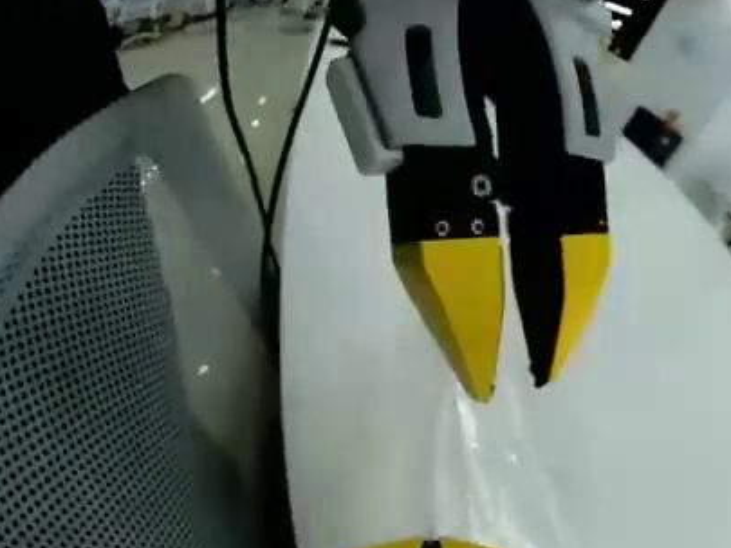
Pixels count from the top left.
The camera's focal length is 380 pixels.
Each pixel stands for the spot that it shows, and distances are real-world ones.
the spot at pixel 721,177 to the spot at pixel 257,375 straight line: 2.751 m
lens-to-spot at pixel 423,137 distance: 0.085 m
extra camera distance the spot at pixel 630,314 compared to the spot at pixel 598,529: 0.176 m
